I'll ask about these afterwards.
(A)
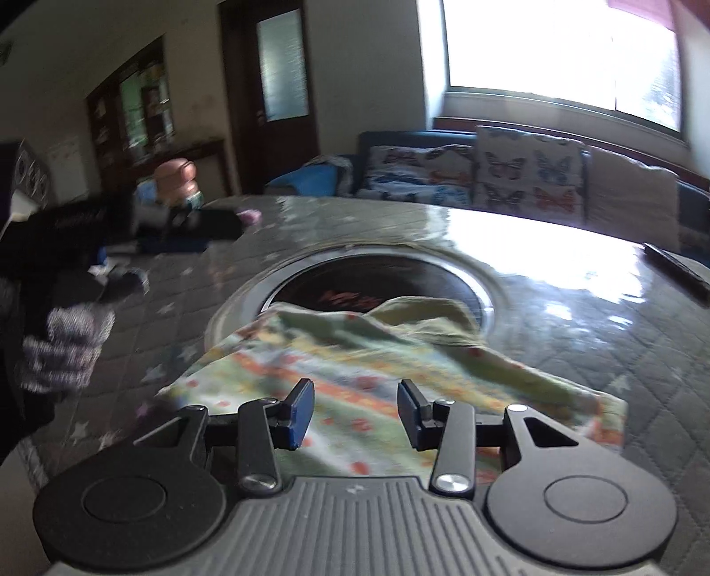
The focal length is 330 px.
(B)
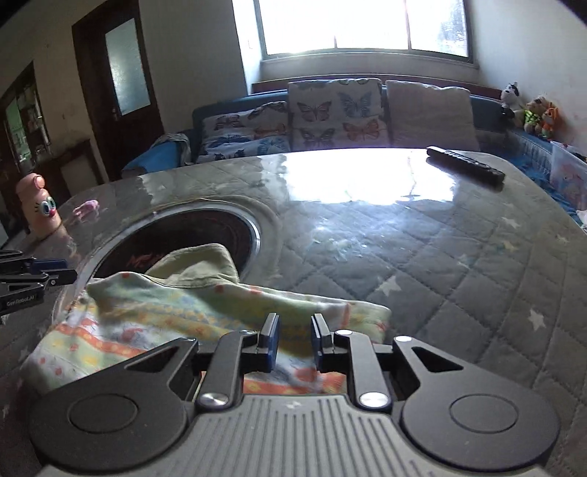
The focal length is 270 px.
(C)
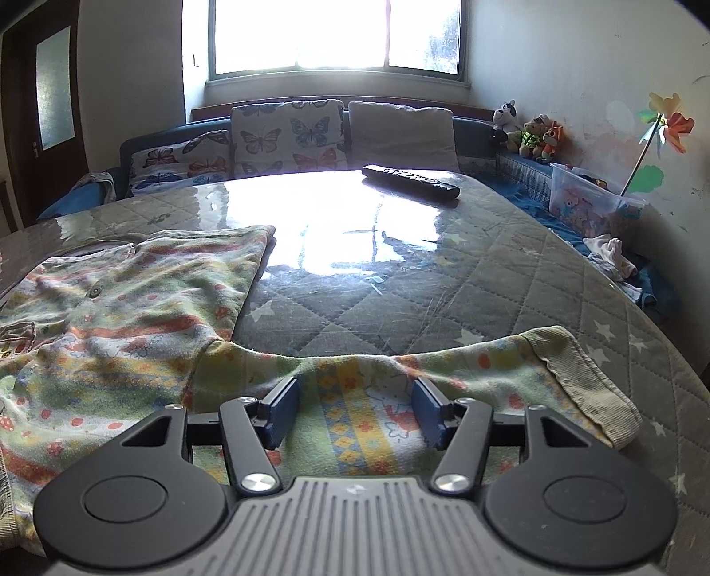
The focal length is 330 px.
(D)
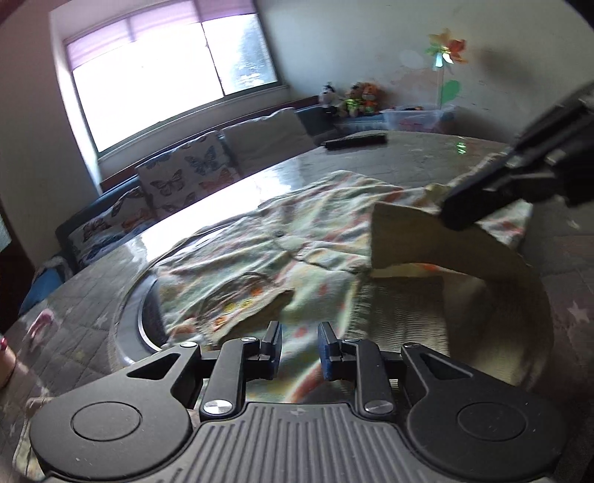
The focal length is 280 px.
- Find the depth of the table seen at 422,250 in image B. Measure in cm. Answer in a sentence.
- The range from the camera to the table seen at 422,250 in image B is 25.7 centimeters.
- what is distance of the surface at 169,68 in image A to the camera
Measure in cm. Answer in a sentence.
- From the lens, the surface at 169,68 in image A is about 220.6 centimeters away.
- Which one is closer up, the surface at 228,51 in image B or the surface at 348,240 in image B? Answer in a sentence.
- Measured from the camera, the closer of the surface at 228,51 in image B and the surface at 348,240 in image B is the surface at 348,240 in image B.
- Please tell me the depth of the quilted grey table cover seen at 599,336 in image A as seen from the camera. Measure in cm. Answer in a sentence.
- The quilted grey table cover seen at 599,336 in image A sits 25.9 centimeters from the camera.
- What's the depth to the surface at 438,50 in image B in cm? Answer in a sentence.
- The distance between the lens and the surface at 438,50 in image B is 180.0 centimeters.
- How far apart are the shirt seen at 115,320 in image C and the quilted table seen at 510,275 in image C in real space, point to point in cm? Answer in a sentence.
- The distance separating the shirt seen at 115,320 in image C and the quilted table seen at 510,275 in image C is roughly 34.5 centimeters.
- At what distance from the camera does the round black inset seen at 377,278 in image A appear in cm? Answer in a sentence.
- From the lens, the round black inset seen at 377,278 in image A is about 38.5 centimeters away.
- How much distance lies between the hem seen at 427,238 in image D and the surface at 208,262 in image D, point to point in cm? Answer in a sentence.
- In the real scene, the hem seen at 427,238 in image D and the surface at 208,262 in image D are separated by 25.1 centimeters, point to point.
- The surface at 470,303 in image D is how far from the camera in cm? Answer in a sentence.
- The distance from the camera to the surface at 470,303 in image D is 17.0 centimeters.
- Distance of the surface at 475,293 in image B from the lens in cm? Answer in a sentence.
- Measured from the camera, the surface at 475,293 in image B is 20.1 centimeters away.
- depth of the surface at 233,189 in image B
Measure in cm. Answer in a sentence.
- The camera sees the surface at 233,189 in image B at a depth of 43.3 centimeters.
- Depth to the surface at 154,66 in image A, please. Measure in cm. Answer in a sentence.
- The image puts the surface at 154,66 in image A at a depth of 231.2 centimeters.
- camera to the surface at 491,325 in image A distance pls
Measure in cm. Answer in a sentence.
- In camera coordinates, the surface at 491,325 in image A has a depth of 28.9 centimeters.
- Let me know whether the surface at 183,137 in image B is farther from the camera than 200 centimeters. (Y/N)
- N
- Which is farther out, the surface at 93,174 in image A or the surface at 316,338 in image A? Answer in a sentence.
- Ranking the surface at 93,174 in image A and the surface at 316,338 in image A by depth, the farther comes out as the surface at 93,174 in image A.
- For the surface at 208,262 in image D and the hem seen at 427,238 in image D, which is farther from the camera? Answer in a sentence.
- Given the surface at 208,262 in image D and the hem seen at 427,238 in image D, the farther one from the lens is the surface at 208,262 in image D.
